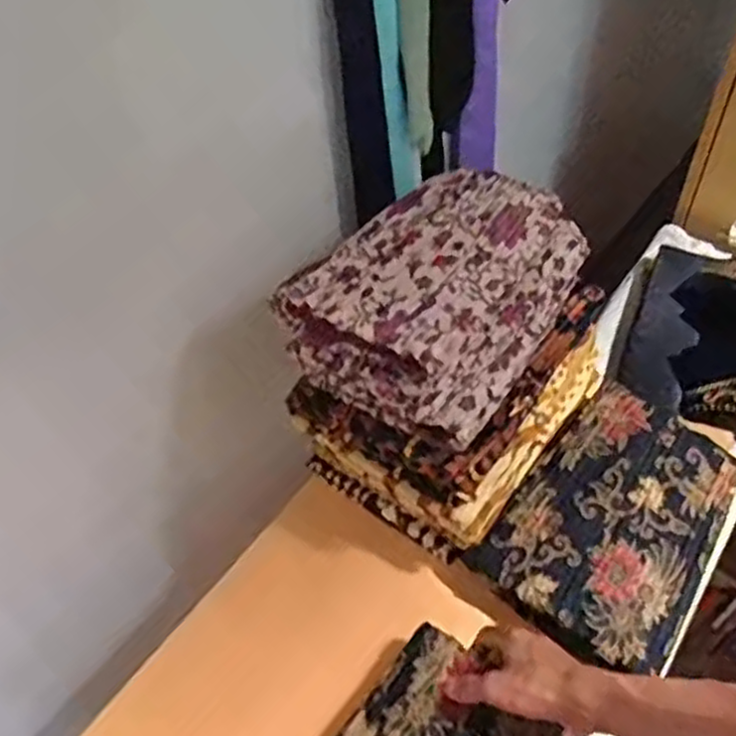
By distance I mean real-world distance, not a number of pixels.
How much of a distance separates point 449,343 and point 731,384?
1.507 feet

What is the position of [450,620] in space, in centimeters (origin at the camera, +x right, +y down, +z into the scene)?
(8.0, 23.8, 73.5)

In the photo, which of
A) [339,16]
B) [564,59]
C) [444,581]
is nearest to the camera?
[339,16]

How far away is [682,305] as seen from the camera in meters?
0.957

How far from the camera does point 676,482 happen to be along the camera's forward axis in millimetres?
739

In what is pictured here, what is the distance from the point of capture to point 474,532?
0.693m

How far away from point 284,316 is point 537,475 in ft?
0.999

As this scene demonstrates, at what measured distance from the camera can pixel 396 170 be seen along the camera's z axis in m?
0.798

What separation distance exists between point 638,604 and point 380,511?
10.37 inches

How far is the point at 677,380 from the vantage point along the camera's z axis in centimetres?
93.9

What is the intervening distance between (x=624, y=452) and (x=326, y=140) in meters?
0.436

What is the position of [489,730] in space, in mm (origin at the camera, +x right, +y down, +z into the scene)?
(98, 286, 620)

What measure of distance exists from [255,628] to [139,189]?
1.471ft

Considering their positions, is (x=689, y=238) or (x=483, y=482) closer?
(x=483, y=482)

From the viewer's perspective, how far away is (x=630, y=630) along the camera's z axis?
657 mm

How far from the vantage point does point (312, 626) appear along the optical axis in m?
0.768

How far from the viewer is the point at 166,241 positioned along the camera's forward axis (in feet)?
2.633

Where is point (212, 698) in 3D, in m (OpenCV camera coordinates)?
(-0.141, 0.302, 0.740)

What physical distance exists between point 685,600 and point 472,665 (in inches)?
7.95

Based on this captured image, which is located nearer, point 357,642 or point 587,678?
point 587,678

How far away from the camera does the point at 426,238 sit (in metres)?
0.649

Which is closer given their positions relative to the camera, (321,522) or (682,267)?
(321,522)

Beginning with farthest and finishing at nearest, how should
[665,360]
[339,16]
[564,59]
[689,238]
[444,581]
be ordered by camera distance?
[564,59] → [689,238] → [665,360] → [444,581] → [339,16]
